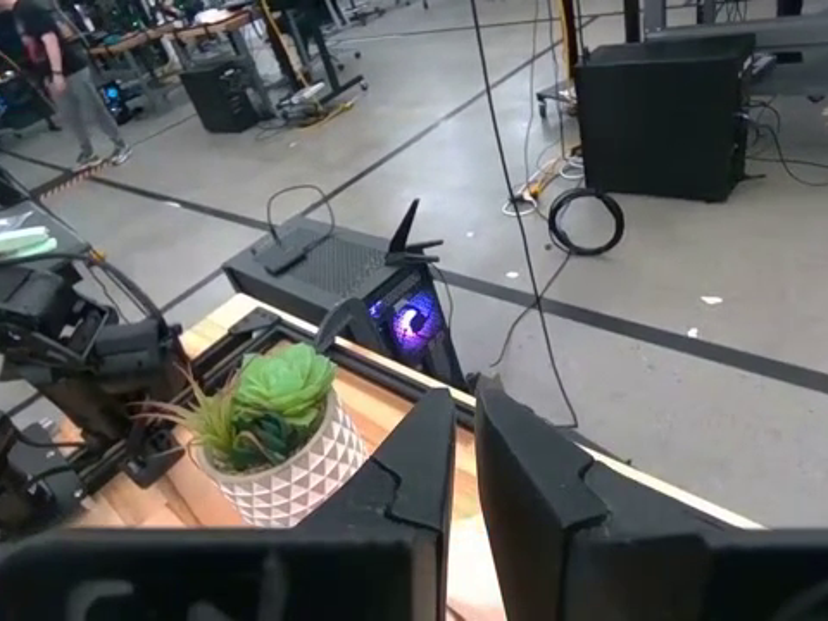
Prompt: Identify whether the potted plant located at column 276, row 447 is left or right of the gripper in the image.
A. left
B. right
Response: A

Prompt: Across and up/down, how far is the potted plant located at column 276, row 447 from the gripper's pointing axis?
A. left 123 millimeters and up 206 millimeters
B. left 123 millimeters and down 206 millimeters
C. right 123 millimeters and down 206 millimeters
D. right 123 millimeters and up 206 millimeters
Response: B

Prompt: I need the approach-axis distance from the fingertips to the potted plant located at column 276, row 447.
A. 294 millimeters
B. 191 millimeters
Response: A

